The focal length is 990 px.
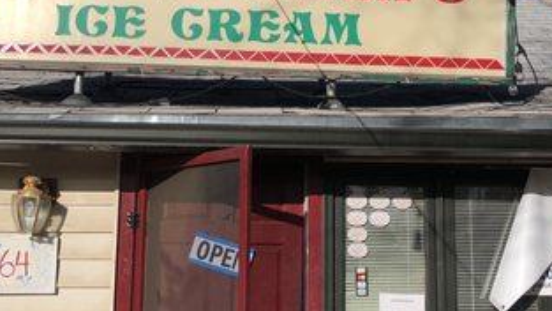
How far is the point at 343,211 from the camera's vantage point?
19.7 ft

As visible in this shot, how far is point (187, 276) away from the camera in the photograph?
5.70m

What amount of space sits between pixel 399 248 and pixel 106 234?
178 centimetres

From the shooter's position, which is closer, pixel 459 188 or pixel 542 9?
pixel 459 188

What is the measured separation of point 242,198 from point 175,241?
745mm

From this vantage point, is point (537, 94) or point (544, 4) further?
point (544, 4)

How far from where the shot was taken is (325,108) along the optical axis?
18.7 feet

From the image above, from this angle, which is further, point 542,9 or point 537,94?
point 542,9

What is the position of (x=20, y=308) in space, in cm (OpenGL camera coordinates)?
(-151, -90, -587)

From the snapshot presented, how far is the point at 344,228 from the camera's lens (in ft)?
19.7

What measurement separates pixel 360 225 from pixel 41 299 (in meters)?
1.96

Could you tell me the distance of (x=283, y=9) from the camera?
5995mm

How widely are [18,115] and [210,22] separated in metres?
1.31

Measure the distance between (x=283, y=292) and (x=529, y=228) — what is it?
1.54m

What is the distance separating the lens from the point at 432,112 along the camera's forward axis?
567 cm

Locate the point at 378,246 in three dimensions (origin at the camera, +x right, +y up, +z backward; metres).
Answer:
(0.62, -0.55, -6.01)

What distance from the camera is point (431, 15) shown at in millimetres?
6018

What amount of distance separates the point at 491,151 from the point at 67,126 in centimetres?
234

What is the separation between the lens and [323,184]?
599 cm

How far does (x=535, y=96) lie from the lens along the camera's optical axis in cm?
613

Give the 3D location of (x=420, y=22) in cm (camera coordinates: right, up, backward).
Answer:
(88, 81, -600)

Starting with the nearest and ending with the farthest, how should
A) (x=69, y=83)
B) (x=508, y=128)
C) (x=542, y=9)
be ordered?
1. (x=508, y=128)
2. (x=69, y=83)
3. (x=542, y=9)

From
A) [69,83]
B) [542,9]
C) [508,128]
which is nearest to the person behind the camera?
[508,128]
